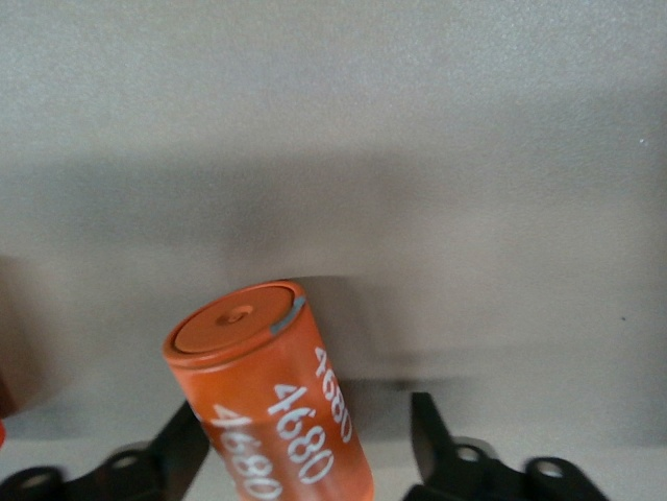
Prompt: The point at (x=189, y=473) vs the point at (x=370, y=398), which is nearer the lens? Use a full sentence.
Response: Comparing the point at (x=189, y=473) with the point at (x=370, y=398), the nearer to the camera is the point at (x=189, y=473).

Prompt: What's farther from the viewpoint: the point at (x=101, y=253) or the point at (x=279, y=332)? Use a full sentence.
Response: Between the point at (x=101, y=253) and the point at (x=279, y=332), the one lying at greater depth is the point at (x=101, y=253).

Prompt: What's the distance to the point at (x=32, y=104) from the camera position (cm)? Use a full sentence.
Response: The distance from the camera to the point at (x=32, y=104) comes out to 12.6 cm.

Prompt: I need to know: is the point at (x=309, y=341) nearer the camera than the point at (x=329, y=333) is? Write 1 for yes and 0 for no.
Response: 1

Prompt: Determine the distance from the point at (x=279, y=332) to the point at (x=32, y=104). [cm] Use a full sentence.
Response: From the point at (x=279, y=332) to the point at (x=32, y=104) it is 10.7 cm.

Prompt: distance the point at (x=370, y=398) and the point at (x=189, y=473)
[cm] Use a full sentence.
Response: The straight-line distance between the point at (x=370, y=398) and the point at (x=189, y=473) is 6.9 cm.

